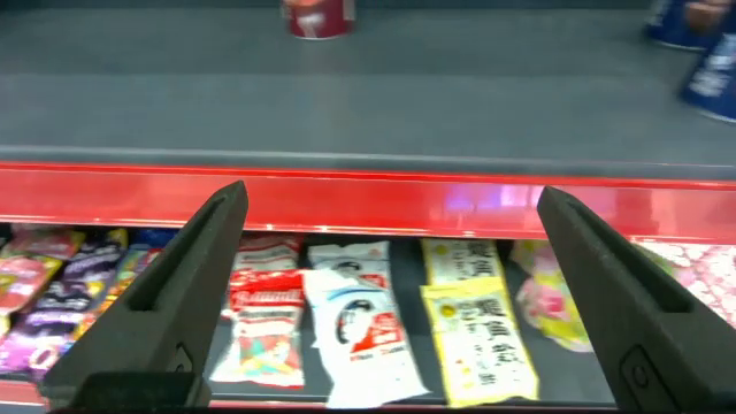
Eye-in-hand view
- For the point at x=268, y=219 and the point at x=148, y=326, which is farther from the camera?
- the point at x=268, y=219
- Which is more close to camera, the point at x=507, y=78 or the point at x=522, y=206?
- the point at x=522, y=206
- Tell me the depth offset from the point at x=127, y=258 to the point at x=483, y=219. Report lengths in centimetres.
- around -34.0 centimeters
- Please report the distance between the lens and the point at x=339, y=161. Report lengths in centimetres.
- around 19.6 centimeters
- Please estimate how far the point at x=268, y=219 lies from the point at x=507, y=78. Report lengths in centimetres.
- around 19.0 centimeters
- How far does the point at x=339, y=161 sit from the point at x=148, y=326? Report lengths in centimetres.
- around 13.5 centimeters
